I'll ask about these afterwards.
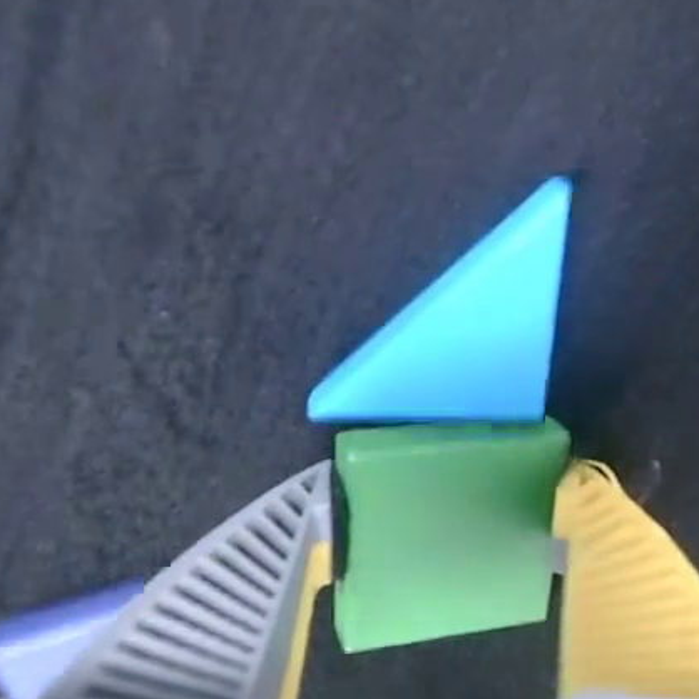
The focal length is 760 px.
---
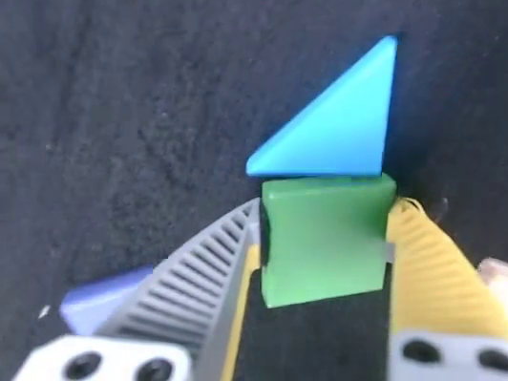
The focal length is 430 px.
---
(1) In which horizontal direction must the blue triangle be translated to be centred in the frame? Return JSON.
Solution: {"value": "left"}
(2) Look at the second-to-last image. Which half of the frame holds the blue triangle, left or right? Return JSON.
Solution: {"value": "right"}
